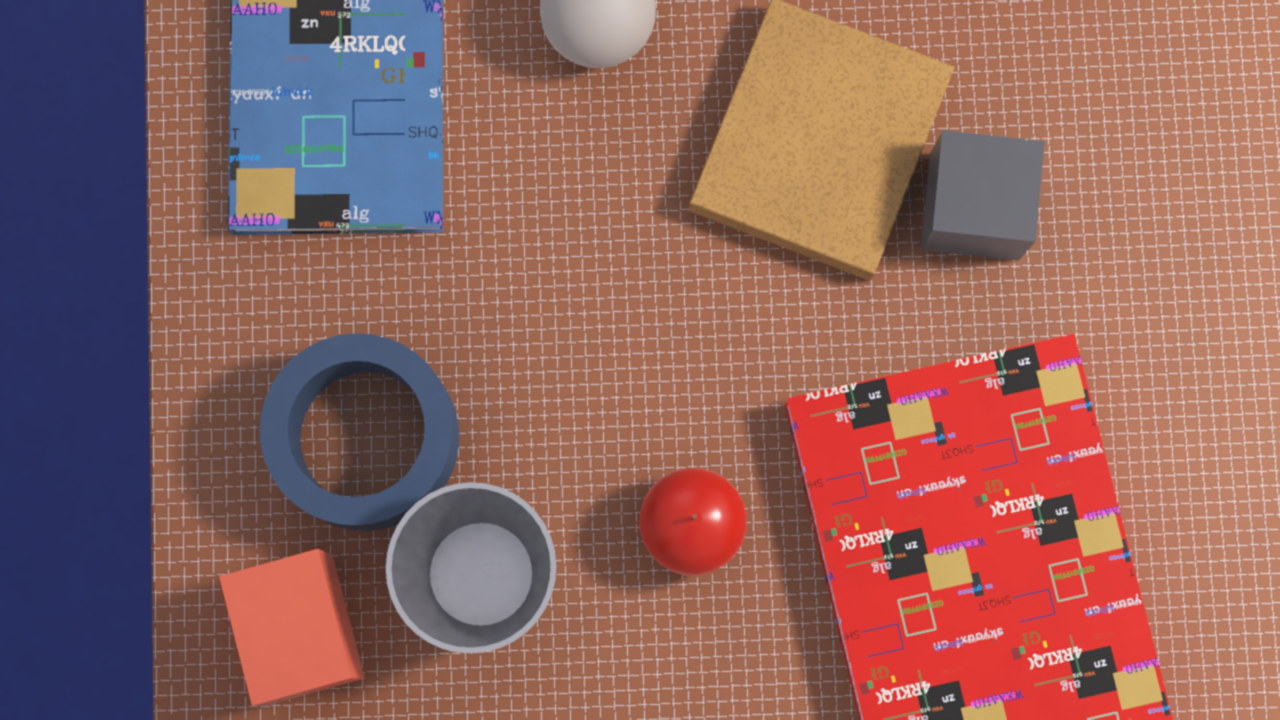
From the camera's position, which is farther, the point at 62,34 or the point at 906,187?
the point at 62,34

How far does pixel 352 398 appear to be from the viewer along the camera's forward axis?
51.76 inches

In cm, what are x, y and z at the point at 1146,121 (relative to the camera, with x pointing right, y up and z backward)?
(29.7, 14.0, -133.7)

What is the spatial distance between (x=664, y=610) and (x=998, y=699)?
19.3 cm

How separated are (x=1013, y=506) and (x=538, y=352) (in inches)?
11.20

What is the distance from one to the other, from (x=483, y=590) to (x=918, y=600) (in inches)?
9.66

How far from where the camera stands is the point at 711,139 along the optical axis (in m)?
1.336

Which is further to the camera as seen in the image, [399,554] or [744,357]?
[744,357]

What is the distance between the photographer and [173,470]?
130.9 centimetres

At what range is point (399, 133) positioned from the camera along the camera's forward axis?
132.0 centimetres

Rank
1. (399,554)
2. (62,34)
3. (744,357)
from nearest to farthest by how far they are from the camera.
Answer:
1. (399,554)
2. (744,357)
3. (62,34)

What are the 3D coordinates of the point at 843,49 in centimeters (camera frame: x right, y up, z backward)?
(11.8, 18.0, -131.9)

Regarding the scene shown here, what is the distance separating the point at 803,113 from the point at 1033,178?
0.138 m

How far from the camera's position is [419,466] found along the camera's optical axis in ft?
4.137

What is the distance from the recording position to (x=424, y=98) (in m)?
1.323

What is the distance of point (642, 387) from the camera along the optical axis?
131.5cm

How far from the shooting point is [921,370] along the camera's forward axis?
1288mm
